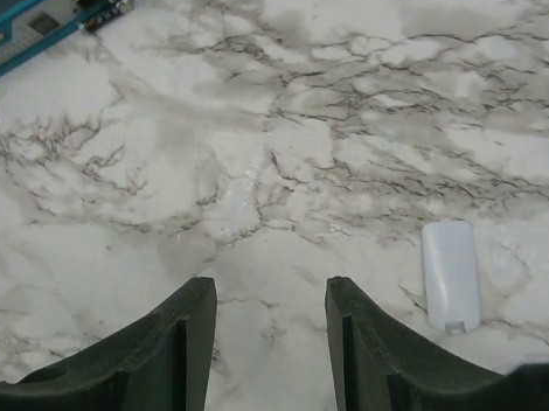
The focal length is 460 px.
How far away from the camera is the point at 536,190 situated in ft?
0.812

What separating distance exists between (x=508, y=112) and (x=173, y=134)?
0.682 feet

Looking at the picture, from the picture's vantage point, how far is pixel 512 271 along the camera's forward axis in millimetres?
245

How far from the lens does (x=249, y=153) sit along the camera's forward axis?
0.970 ft

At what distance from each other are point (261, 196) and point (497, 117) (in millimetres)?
146

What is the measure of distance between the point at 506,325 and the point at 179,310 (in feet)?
0.667

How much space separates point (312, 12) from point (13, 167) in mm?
242

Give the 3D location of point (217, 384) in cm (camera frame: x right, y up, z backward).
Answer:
(-3.5, -11.2, -28.2)

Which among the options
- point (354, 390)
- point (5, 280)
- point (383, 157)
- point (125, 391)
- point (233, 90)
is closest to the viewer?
point (125, 391)

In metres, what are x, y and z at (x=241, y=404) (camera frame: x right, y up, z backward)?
(-0.020, -0.122, -0.276)

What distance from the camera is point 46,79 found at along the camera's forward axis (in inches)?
13.63

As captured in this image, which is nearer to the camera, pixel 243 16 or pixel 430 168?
pixel 430 168

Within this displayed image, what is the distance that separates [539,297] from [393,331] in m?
0.190

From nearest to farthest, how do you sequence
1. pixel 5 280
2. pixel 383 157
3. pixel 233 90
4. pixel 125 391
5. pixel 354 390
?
pixel 125 391
pixel 354 390
pixel 383 157
pixel 233 90
pixel 5 280

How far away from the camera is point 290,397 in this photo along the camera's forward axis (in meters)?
0.269

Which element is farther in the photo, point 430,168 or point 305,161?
point 305,161

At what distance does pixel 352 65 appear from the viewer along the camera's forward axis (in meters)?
0.285

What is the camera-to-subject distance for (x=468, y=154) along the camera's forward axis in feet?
0.852

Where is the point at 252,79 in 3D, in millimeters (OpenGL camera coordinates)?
(-14, 81, -302)

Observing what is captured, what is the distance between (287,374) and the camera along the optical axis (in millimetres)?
271

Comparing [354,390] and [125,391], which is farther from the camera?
[354,390]

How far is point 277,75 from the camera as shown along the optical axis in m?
0.297
